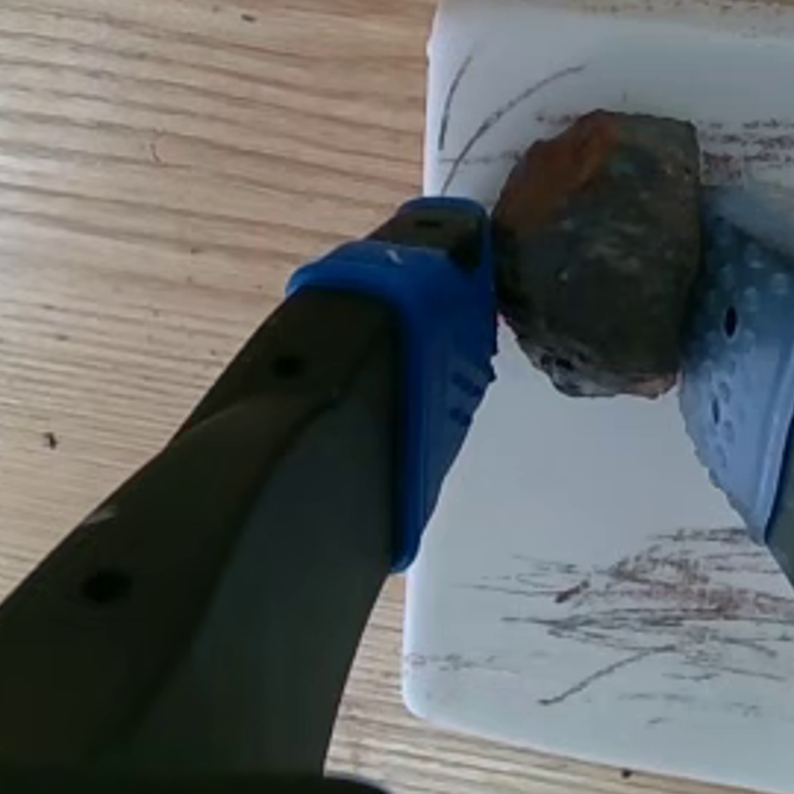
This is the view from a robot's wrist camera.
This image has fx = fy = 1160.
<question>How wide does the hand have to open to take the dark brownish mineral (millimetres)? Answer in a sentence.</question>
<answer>The dark brownish mineral has a width of 23 mm.</answer>
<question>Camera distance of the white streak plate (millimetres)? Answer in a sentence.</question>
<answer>Relative to the camera, the white streak plate sits at a depth of 143 mm.</answer>
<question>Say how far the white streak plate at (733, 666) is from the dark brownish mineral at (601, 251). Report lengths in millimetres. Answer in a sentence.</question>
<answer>The Euclidean distance from the white streak plate to the dark brownish mineral measures 57 mm.</answer>
